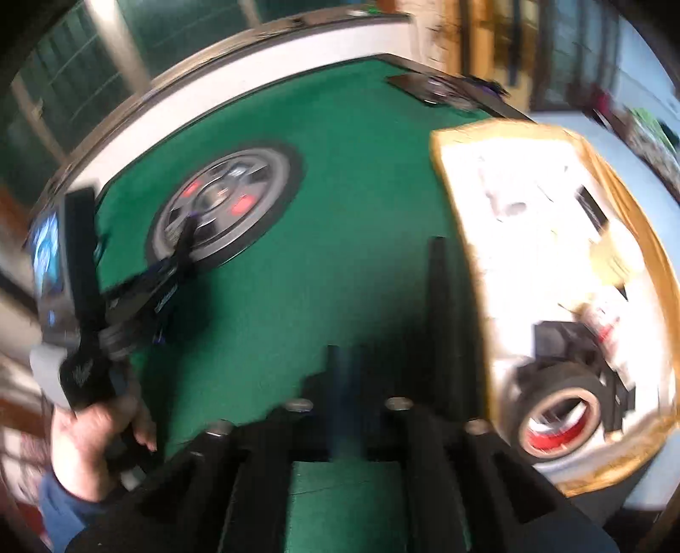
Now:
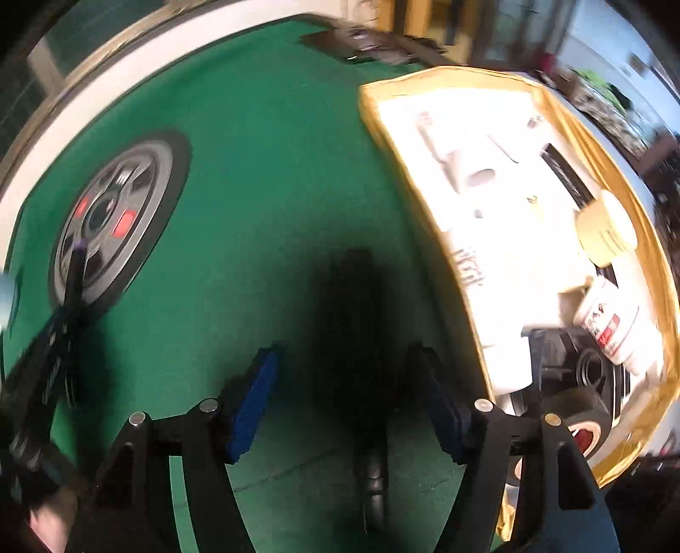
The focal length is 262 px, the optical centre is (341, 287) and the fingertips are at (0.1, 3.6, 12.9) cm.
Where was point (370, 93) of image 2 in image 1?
[437, 138]
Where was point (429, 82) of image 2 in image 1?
[486, 132]
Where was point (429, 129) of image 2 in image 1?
[483, 169]
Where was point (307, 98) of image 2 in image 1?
[396, 132]
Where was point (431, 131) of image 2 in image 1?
[484, 171]
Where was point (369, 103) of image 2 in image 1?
[434, 146]
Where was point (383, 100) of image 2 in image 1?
[446, 144]
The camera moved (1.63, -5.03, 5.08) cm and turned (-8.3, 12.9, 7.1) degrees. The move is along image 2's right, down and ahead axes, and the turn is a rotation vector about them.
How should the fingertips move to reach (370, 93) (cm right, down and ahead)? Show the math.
Match in image 1: (437, 138)
Lens distortion: too large to triangulate
Estimated depth ≈ 14.7 cm
Right of the camera ≈ 2.1 cm
Down from the camera ≈ -13.8 cm
Offset = (right, down, depth) - fingertips = (2.1, -13.8, 14.7) - (0.1, 3.6, 12.9) = (2.0, -17.4, 1.8) cm
If I closed now, would that point be between the fingertips? no
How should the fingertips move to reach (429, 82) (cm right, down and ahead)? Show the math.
Match in image 1: (486, 132)
Lens distortion: too large to triangulate
Estimated depth ≈ 14.1 cm
Right of the camera ≈ 6.5 cm
Down from the camera ≈ -15.2 cm
Offset = (right, down, depth) - fingertips = (6.5, -15.2, 14.1) - (0.1, 3.6, 12.9) = (6.4, -18.8, 1.2) cm
If I closed now, would that point be between the fingertips? no
